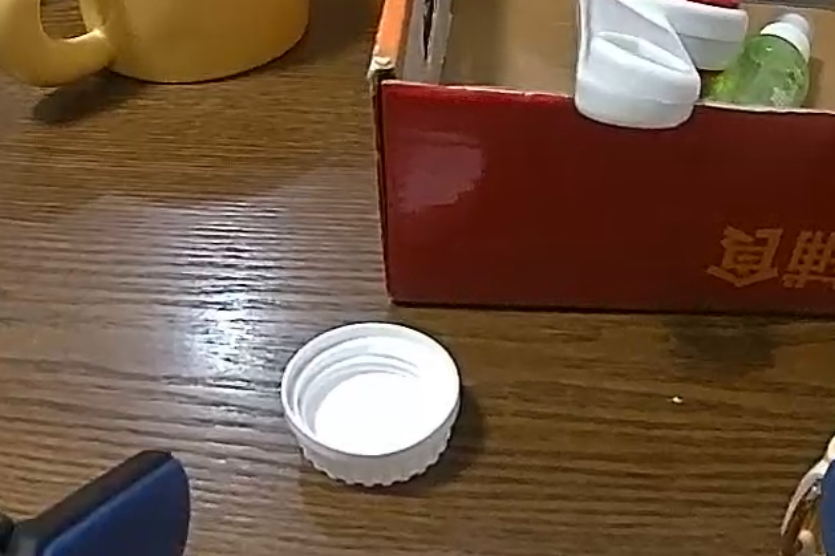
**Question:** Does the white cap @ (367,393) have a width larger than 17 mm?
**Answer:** Yep.

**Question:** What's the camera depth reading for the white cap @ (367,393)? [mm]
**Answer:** 228 mm.

